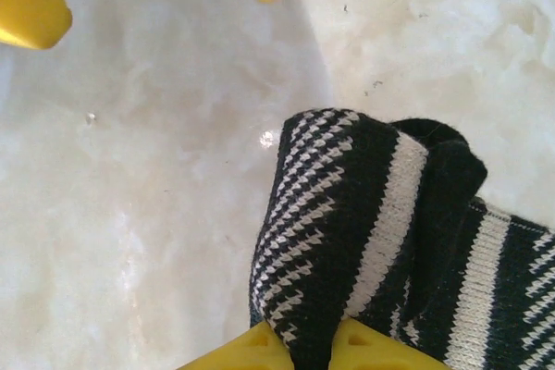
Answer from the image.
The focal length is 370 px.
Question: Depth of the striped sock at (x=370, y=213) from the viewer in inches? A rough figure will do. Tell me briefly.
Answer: Estimated at 3 in.

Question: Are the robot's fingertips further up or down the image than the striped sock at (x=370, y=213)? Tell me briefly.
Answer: In the image, the robot's fingertips appear further down.

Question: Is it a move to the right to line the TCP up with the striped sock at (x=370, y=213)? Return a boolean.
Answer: true

